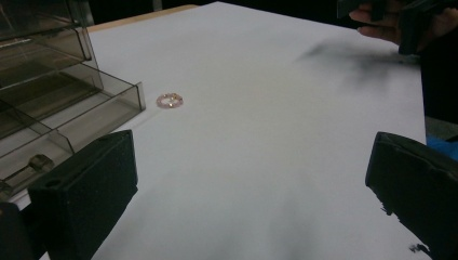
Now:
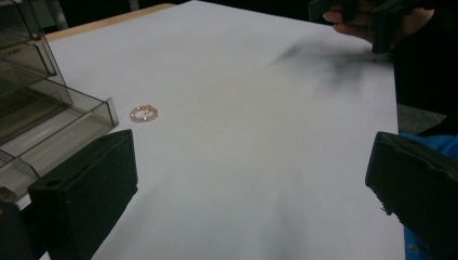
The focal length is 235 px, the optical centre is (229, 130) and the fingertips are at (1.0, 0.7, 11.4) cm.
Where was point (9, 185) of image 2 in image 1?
[47, 154]
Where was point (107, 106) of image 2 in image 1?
[137, 90]
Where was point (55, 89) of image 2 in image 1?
[89, 73]
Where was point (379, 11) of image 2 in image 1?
[409, 9]
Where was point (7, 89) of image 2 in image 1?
[42, 72]
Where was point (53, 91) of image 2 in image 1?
[86, 75]
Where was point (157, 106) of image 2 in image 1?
[182, 94]
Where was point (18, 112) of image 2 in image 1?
[54, 92]
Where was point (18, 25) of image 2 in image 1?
[62, 11]
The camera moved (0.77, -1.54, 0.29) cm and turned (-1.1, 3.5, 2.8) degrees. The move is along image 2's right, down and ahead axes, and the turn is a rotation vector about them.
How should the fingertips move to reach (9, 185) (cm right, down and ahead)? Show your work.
Same point in image 1: (47, 154)
Lens distortion: small
Corrected for the turn = (47, 154) rotated by (1.1, -3.5, -2.8) degrees = (25, 160)
Parallax in y = 160 - 185 = -25 px
Pixels from centre = 160 - 130 = 30 px
Depth = (focal length * move down - pixels from centre * move ahead) / parallax = (235 * (-1.54) - 30 * 0.29) / (-25) = (-361.9 - 8.7) / (-25) = -370.6 / (-25) = 14.8 cm
Right of the camera = (x - centre x) * depth / focal length = (9 - 229) * 14.8 / 235 = -13.9 cm
Down from the camera = (y - centre y) * depth / focal length = (185 - 130) * 14.8 / 235 = 3.5 cm
Offset = (right, down, depth) - fingertips = (-13.9, 3.5, 14.8) - (1.0, 0.7, 11.4) = (-14.9, 2.8, 3.4) cm
Between the fingers? no
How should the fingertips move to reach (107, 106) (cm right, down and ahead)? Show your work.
Same point in image 1: (137, 90)
Lens distortion: small
Corrected for the turn = (137, 90) rotated by (1.1, -3.5, -2.8) degrees = (118, 89)
Parallax in y = 89 - 106 = -17 px
Pixels from centre = 89 - 130 = -41 px
Depth = (focal length * move down - pixels from centre * move ahead) / parallax = (235 * (-1.54) - (-41) * 0.29) / (-17) = (-361.9 - (-11.89)) / (-17) = -350.01 / (-17) = 20.6 cm
Right of the camera = (x - centre x) * depth / focal length = (107 - 229) * 20.6 / 235 = -10.7 cm
Down from the camera = (y - centre y) * depth / focal length = (106 - 130) * 20.6 / 235 = -2.1 cm
Offset = (right, down, depth) - fingertips = (-10.7, -2.1, 20.6) - (1.0, 0.7, 11.4) = (-11.7, -2.8, 9.2) cm
Between the fingers? no
